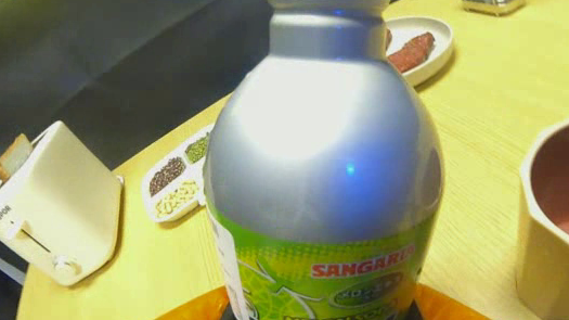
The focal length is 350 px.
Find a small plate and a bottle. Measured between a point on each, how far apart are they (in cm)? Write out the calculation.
Small plate: pixel (410, 26), depth ≈ 48.9 cm
Bottle: pixel (323, 158), depth ≈ 7.1 cm
Gap across the image ≈ 24.5 cm
Depth gap = 48.9 - 7.1 = 41.8 cm
Distance = sqrt(gap across the image^2 + depth gap^2) = sqrt(24.5^2 + 41.8^2) = 48.5 cm
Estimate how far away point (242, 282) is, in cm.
8.9
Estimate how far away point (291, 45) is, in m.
0.079
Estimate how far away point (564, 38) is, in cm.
34.9
